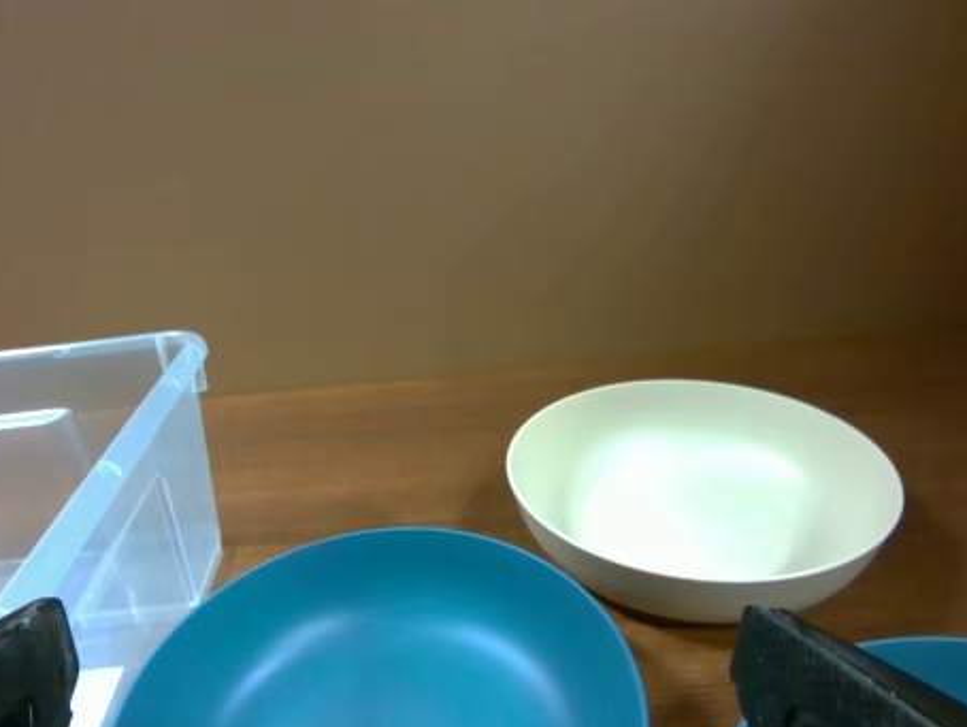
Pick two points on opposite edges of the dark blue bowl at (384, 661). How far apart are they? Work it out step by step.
Real size ~ 19.3 cm
Opposite edges: (160, 647), (627, 647)
Apparent size = 627 - 160 = 467 px
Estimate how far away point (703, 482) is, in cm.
43.6
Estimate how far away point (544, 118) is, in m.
0.55
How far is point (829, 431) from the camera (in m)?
0.40
